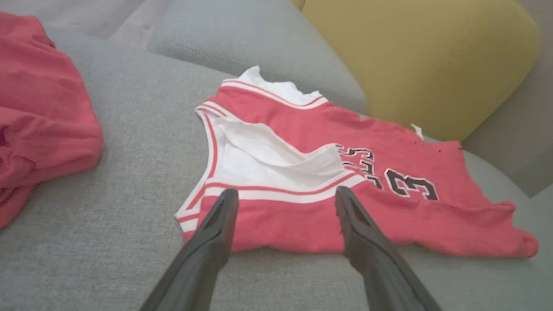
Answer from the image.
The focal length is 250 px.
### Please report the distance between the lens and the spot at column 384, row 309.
The depth of the spot at column 384, row 309 is 2.3 in.

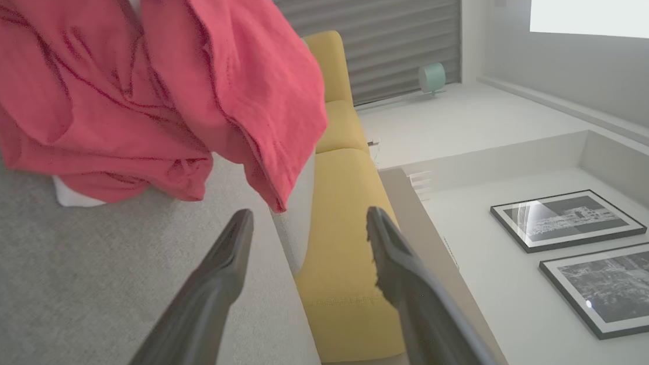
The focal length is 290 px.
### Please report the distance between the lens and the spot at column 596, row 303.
The depth of the spot at column 596, row 303 is 46.2 in.

